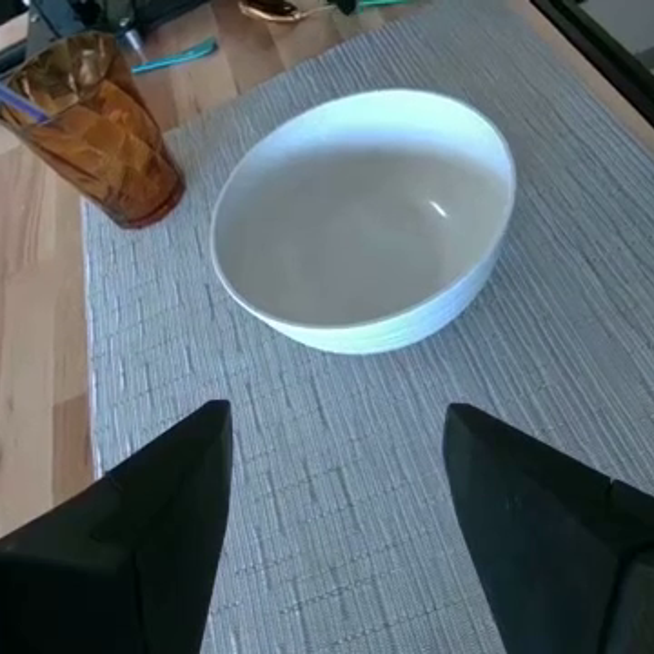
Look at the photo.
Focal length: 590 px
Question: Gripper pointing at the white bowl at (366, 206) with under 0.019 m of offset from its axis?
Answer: No

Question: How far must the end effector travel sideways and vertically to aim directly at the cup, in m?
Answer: 0.135 to the left, 0.041 up

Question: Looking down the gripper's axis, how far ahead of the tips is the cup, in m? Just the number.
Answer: 0.290

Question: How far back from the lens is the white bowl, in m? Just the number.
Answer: 0.369

